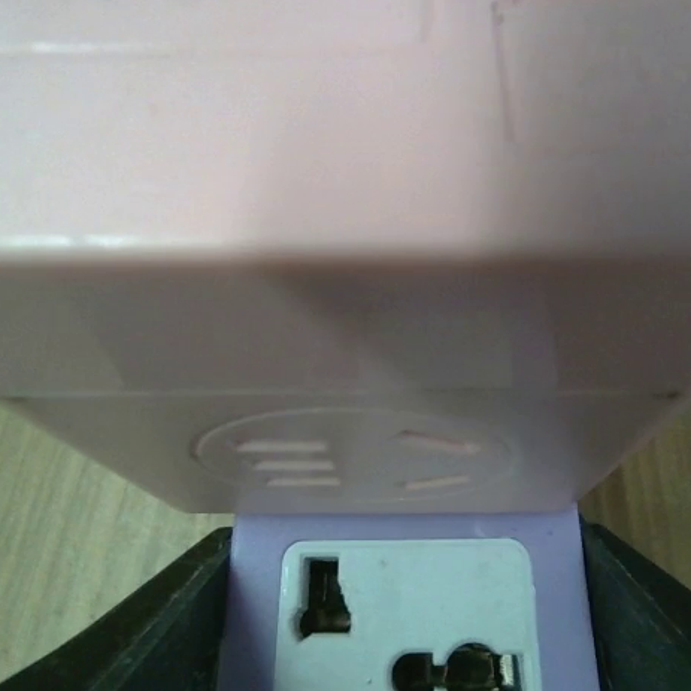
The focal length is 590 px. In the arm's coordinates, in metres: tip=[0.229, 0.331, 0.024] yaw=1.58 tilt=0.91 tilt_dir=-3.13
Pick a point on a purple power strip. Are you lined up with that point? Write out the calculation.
Purple power strip: pixel (548, 536)
Where the gripper would land if it went straight down: (409, 559)
Offset right in the picture ≈ 0.019 m
Offset up in the picture ≈ 0.001 m
Picture right, in the arm's axes = (cos(yaw), sin(yaw)) = (cos(1.58), sin(1.58)) = (-0.009, 1.000)
Picture up, in the arm's axes = (-sin(yaw), cos(yaw)) = (-1.000, -0.009)
Move = offset right * picture right + offset up * picture up = 0.019 * (-0.009, 1.000) + 0.001 * (-1.000, -0.009) = (-0.001, 0.019) m
Target = tip + move = (0.229, 0.331) + (-0.001, 0.019) = (0.228, 0.350) m
Length of the move = sqrt((-0.001)^2 + 0.019^2) = 0.019 m
Lined up (within 0.02 m)? 0.019 < 0.02, so yes
